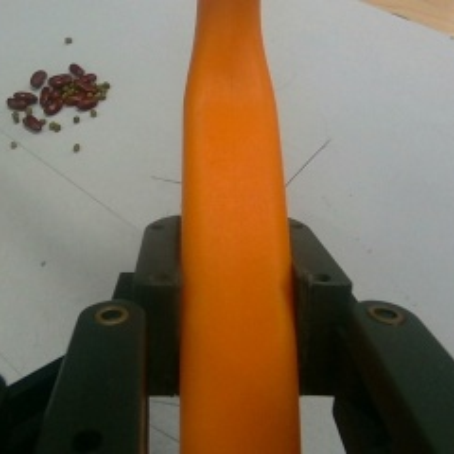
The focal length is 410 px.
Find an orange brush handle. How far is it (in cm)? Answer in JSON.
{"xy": [239, 237], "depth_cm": 8.8}
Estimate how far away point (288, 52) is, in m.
0.31
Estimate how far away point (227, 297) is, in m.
0.08
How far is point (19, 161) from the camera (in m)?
0.25
